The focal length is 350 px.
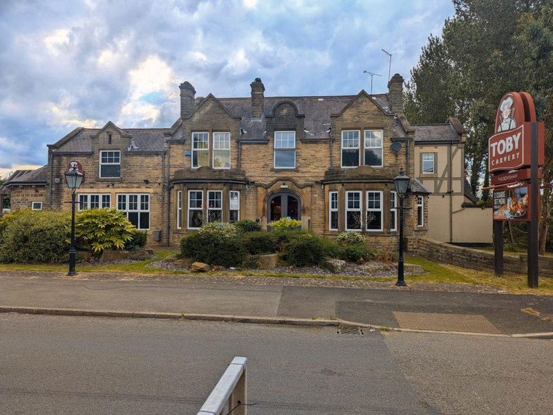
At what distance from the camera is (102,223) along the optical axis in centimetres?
1446

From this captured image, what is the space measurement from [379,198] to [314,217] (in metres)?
3.74

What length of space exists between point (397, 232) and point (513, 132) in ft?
27.2

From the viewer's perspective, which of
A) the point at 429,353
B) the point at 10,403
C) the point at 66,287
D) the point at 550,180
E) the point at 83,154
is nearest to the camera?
the point at 10,403

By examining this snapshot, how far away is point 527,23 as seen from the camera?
1546 cm

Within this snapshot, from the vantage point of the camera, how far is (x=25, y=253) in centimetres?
1392

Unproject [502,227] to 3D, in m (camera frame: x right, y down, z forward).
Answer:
(7.97, 0.70, 12.38)

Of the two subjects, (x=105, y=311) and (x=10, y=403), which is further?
(x=105, y=311)

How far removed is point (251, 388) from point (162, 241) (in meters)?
17.9

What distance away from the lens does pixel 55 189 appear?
21.8 m

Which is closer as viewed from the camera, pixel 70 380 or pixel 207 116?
pixel 70 380

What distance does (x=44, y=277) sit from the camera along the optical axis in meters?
11.2

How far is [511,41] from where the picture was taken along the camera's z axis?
2053 cm

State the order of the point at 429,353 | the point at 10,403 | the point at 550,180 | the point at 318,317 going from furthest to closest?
the point at 550,180, the point at 318,317, the point at 429,353, the point at 10,403

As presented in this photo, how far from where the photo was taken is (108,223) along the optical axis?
1457cm

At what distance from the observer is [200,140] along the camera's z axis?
20.8 meters

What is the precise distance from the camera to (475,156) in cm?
2980

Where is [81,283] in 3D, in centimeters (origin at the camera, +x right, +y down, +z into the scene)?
(-578, 225, 1041)

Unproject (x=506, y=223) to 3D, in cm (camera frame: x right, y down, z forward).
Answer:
(1553, 110, 2370)

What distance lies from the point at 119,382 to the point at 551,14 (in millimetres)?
21233

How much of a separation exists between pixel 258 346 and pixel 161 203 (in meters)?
16.9

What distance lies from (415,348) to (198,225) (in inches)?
606

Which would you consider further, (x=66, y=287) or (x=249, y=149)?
(x=249, y=149)
